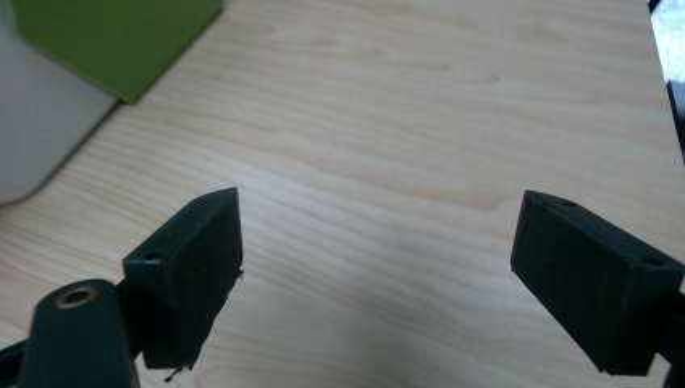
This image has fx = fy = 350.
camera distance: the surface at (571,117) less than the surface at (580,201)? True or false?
false
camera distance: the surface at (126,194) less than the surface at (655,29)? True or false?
true
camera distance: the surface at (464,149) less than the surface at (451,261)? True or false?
false
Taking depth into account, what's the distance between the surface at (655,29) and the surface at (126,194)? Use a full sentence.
The direct distance between the surface at (655,29) and the surface at (126,194) works out to 383 mm.
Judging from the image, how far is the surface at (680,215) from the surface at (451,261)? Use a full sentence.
The actual distance between the surface at (680,215) and the surface at (451,261) is close to 125 mm.
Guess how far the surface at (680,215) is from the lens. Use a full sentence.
In camera coordinates, the surface at (680,215) has a depth of 180 mm.
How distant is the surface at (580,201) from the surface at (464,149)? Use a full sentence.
The 3D distance between the surface at (464,149) and the surface at (580,201) comes to 66 mm.
